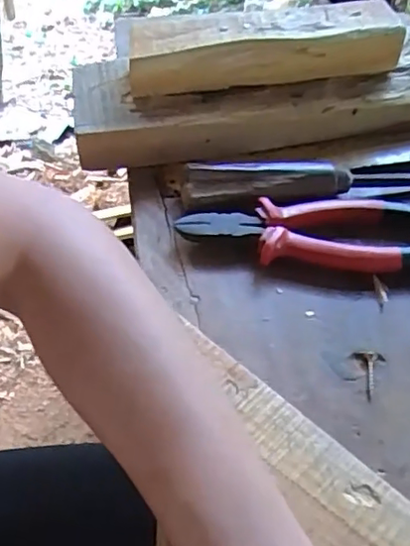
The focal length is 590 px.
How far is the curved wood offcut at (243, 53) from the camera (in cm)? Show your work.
Edges: (126, 55), (406, 34)
True size ≈ 22.9 cm
Apparent size = √((406 − 126)² + (55 − 34)²) = 281 px
Distance = focal length × true size ÷ apparent size = 590 × 22.9 ÷ 281 = 48.1 cm
